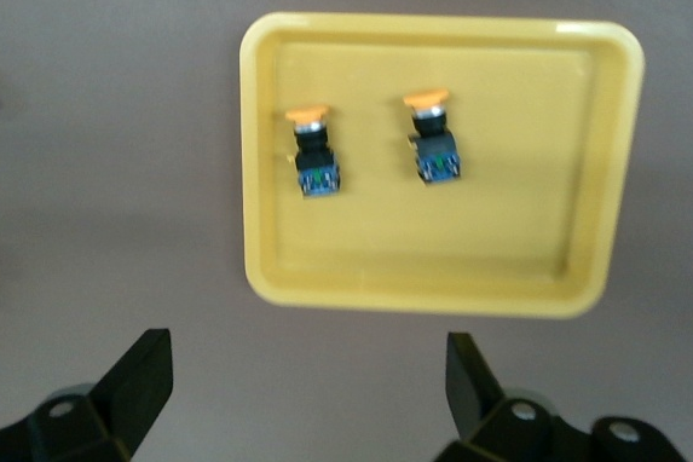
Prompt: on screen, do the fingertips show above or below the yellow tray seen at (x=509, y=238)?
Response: The fingertips appear below the yellow tray seen at (x=509, y=238) in the picture.

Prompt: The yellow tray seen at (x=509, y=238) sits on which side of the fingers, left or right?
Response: Looks like right.

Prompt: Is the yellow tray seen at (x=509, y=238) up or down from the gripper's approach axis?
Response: Move the gripper down.

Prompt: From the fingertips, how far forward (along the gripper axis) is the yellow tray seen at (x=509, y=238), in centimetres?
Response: Something like 28.7 centimetres.

